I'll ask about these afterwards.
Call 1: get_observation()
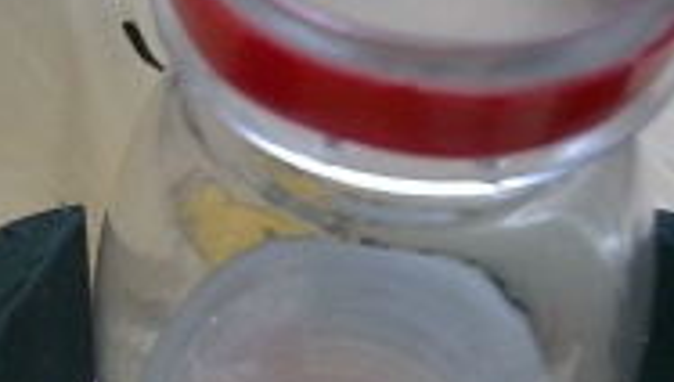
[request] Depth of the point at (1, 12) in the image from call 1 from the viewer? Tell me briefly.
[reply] Looks like 16.3 centimetres.
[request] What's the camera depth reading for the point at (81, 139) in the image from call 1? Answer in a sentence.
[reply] That's 20.3 centimetres.
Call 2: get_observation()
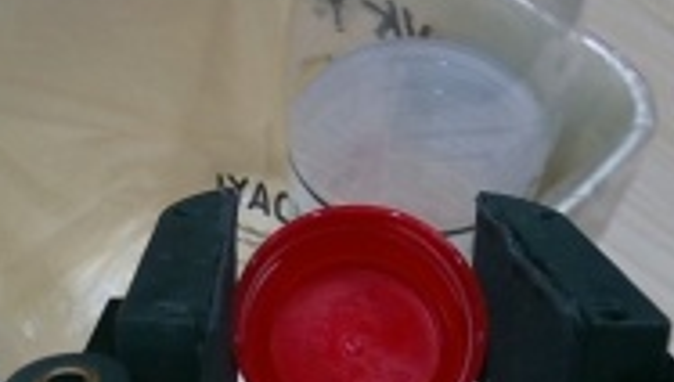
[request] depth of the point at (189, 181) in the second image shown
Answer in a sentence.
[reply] It's about 32.4 centimetres away.
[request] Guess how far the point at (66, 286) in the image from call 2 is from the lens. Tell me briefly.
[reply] Close to 29.6 centimetres.
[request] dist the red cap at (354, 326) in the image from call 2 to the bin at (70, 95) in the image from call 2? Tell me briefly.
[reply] approx 18.8 centimetres
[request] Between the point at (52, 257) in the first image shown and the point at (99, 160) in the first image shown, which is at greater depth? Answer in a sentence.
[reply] The point at (99, 160) in the first image shown is deeper.
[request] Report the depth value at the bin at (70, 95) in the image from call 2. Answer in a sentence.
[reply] It's roughly 25.3 centimetres from the lens.
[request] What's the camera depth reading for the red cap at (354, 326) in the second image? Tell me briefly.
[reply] Depth: 9.4 centimetres.
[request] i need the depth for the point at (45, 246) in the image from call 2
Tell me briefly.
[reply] Estimated at 28.1 centimetres.
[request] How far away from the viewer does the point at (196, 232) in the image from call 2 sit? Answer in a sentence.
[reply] It's roughly 9.0 centimetres from the lens.
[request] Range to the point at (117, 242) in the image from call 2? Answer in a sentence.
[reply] Its depth is about 30.8 centimetres.
